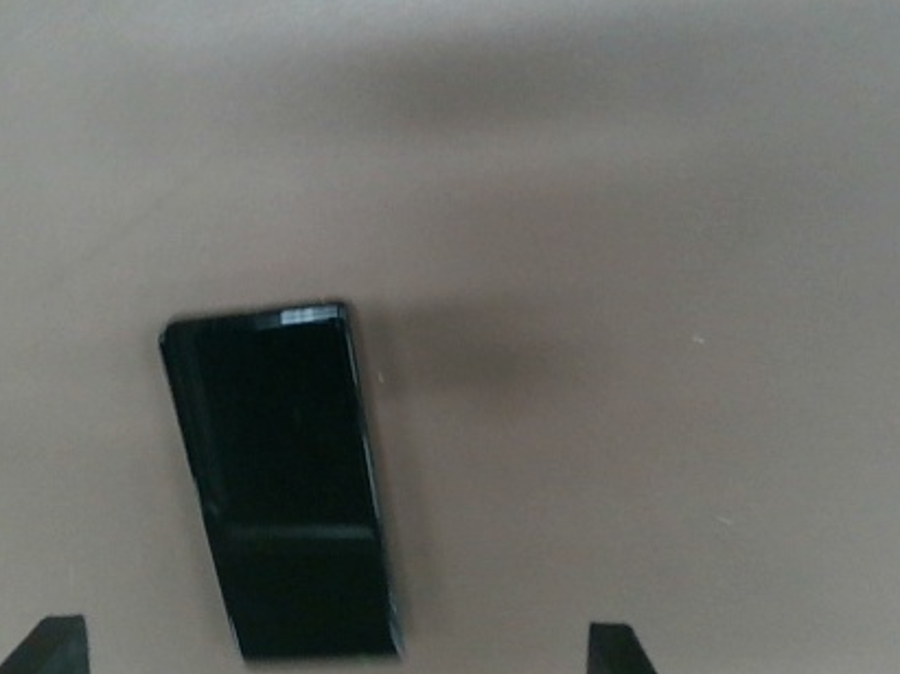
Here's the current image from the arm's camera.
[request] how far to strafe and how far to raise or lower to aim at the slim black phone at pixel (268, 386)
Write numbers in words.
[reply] four centimetres left, then two centimetres up
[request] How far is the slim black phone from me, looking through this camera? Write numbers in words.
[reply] thirty-two centimetres
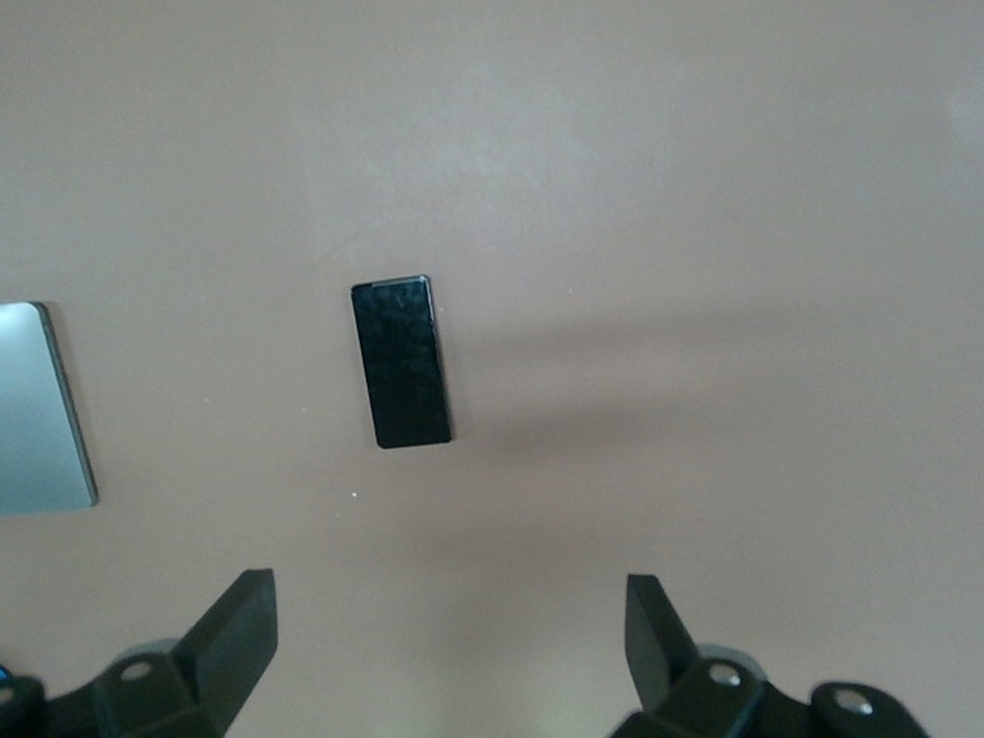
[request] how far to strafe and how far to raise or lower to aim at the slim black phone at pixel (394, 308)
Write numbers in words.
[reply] eight centimetres left, then seven centimetres up
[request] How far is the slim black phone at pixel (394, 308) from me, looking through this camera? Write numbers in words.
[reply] fifty-four centimetres
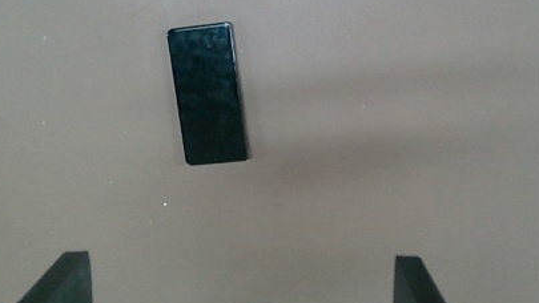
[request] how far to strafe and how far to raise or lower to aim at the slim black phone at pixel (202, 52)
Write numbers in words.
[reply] seven centimetres left, then four centimetres up
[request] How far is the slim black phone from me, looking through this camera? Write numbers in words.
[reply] fifty-seven centimetres
